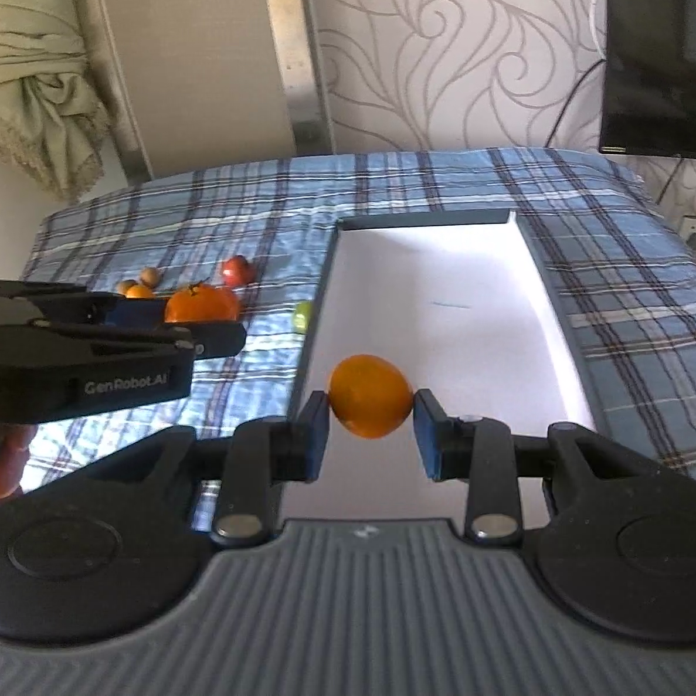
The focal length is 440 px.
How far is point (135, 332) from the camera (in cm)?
15.1
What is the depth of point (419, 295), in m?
0.368
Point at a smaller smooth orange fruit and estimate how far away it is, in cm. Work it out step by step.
Pixel: (371, 396)
Edge pixels: (339, 362), (398, 427)
Span in the image = sqrt((398 - 339)^2 + (427 - 362)^2) = 88 px
Real span ≈ 2.9 cm
Distance from the camera = focal length * real span / span in the image = 440 * 2.9 / 88 = 14.5 cm
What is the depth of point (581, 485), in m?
0.062
